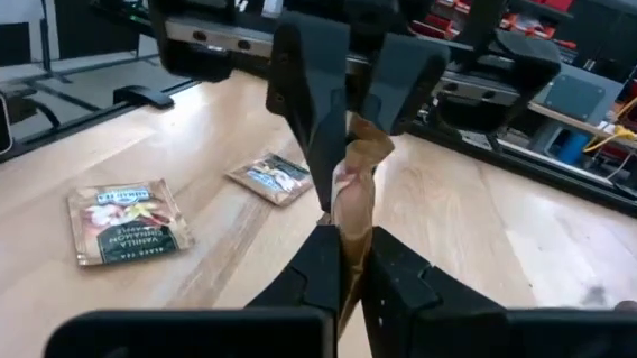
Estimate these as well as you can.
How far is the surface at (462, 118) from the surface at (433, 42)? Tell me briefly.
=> Best guess: 2.6in.
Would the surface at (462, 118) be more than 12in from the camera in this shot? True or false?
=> False
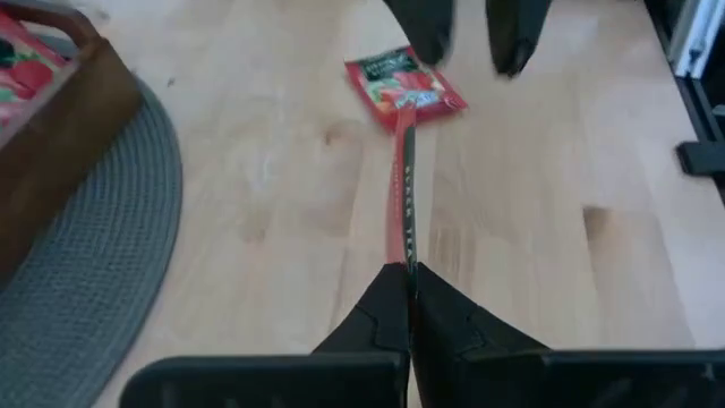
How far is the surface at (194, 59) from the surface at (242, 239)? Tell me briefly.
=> Best guess: 6.6in.
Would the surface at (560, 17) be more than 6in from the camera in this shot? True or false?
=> True
